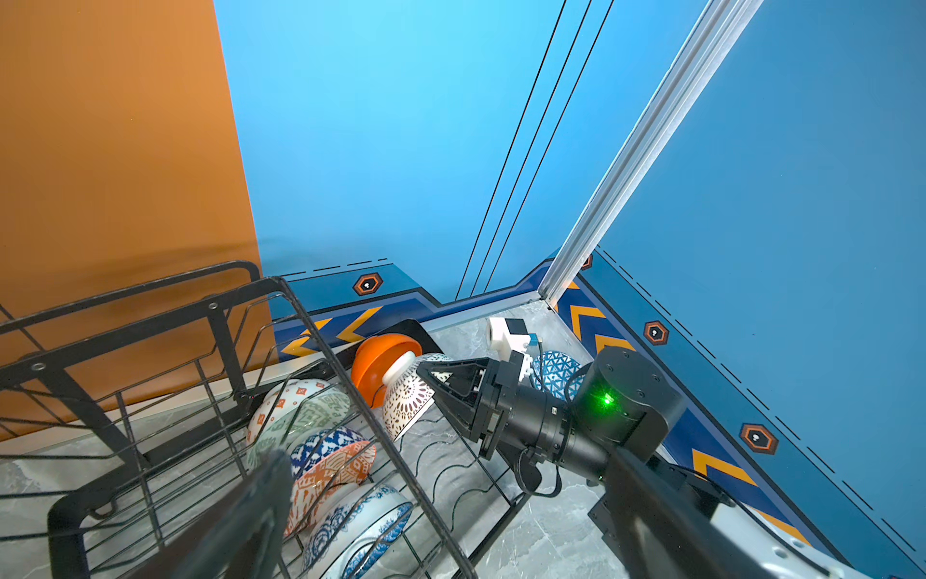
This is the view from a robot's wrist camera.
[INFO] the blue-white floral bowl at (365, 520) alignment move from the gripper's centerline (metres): 0.08 left, 0.22 down
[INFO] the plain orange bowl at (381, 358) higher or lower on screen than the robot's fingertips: higher
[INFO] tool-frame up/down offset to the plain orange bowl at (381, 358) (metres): 0.18 down
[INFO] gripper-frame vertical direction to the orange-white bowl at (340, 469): down
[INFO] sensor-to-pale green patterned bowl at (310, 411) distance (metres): 0.35
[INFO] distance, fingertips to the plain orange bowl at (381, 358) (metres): 0.35
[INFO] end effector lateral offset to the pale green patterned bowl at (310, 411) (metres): 0.15 left
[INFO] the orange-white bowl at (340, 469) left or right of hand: left
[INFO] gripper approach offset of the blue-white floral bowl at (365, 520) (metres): 0.11
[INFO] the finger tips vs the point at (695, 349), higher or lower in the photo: lower
